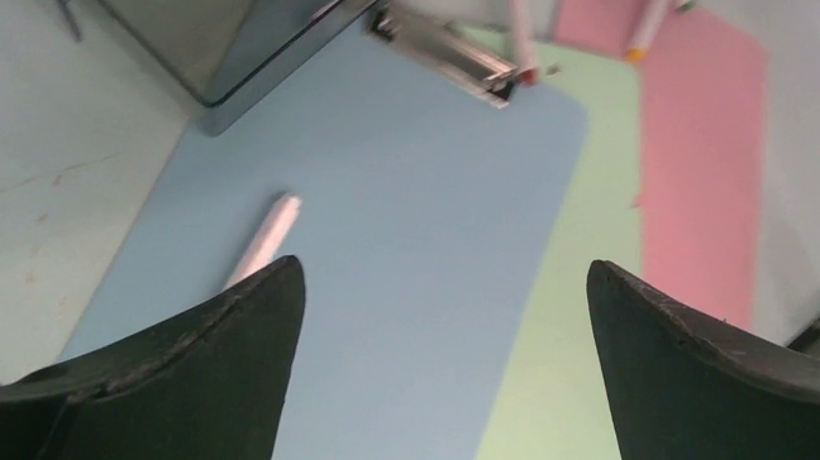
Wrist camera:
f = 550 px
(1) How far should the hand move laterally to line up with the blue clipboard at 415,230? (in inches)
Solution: Left by 0.7 inches
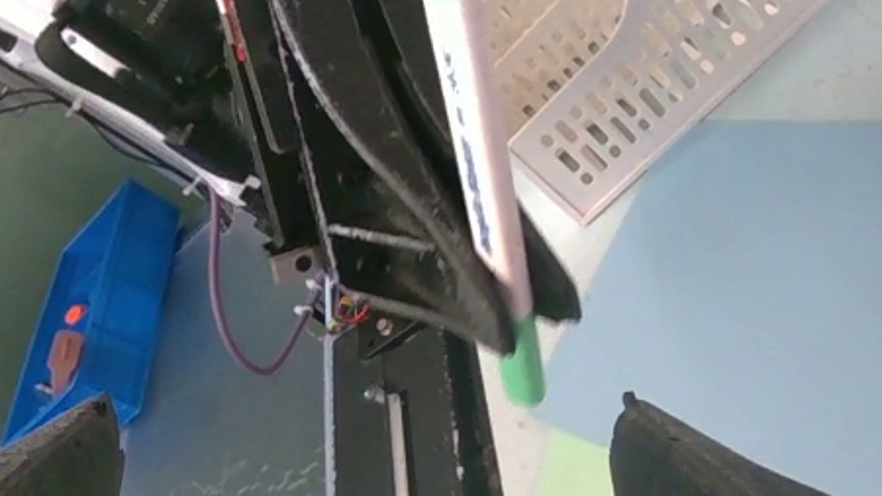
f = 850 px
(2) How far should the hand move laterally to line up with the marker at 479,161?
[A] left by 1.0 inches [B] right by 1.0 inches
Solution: B
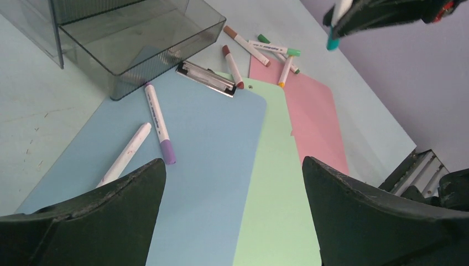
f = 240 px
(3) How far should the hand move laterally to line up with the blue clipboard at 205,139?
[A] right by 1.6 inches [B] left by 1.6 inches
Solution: B
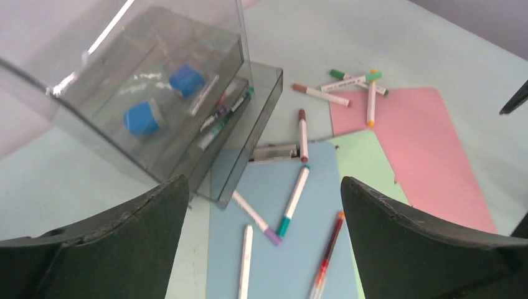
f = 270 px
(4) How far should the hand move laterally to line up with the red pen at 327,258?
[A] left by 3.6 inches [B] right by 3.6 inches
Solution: B
